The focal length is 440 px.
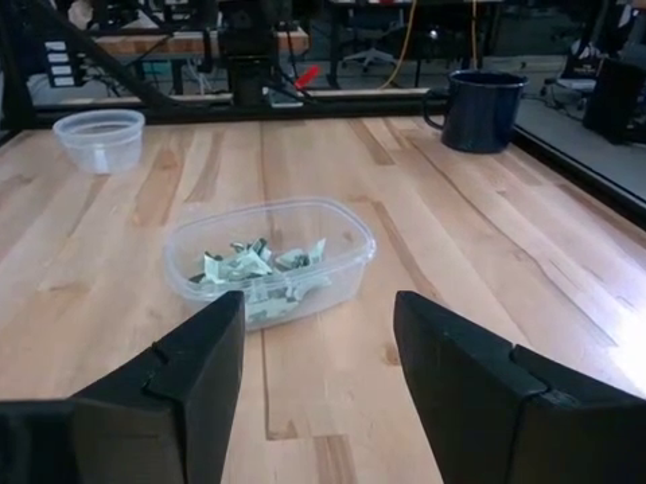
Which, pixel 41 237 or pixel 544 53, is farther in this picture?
pixel 544 53

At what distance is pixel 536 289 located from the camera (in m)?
0.348

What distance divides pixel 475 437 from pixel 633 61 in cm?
343.8

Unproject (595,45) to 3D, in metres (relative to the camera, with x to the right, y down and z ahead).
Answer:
(2.173, -1.579, 3.627)

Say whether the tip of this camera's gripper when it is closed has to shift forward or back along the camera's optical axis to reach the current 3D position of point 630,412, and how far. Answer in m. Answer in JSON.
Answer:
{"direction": "back", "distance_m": 0.062}

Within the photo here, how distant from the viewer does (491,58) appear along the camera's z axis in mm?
4151

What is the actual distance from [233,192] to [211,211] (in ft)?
0.161

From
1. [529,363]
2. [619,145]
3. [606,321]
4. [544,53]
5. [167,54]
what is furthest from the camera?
[544,53]

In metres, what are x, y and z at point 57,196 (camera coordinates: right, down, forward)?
(-0.292, -0.050, 0.455)

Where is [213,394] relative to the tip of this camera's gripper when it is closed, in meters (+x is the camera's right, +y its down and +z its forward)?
(-0.021, 0.008, -0.037)

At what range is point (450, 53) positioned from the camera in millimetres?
3639

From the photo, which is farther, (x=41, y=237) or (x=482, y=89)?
(x=482, y=89)

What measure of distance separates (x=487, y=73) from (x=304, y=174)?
29.2cm

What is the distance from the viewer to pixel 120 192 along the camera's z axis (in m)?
0.470

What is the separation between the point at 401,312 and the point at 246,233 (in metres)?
0.280

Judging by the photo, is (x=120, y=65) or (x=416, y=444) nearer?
(x=416, y=444)

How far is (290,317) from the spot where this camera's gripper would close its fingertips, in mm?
203

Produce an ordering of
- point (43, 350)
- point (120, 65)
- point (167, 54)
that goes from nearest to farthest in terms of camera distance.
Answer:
point (43, 350) → point (120, 65) → point (167, 54)

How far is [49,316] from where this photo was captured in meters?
0.300

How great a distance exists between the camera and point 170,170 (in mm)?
524

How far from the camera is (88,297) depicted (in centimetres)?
31.9

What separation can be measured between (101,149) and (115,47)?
118.3 cm

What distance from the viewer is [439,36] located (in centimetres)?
355.3

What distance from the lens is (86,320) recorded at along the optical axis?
0.978 ft

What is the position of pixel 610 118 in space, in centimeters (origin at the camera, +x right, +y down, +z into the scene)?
(179.3, -77.2, 285.0)

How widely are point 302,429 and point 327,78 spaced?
356.7 centimetres

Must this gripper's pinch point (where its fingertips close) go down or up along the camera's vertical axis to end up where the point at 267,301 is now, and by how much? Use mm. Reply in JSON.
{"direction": "down", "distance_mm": 22}
